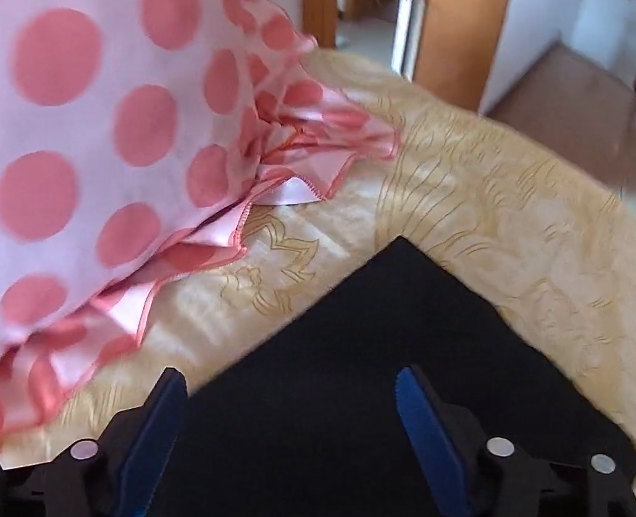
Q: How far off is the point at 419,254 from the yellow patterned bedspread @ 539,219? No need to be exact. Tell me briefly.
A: About 8 centimeters, straight-line.
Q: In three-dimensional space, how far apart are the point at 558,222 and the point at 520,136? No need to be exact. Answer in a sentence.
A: The distance is about 7 centimeters.
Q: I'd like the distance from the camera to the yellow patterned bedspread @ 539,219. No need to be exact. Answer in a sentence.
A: Its depth is about 19 centimeters.
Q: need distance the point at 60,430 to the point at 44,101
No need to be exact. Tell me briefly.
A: Roughly 12 centimeters in a straight line.
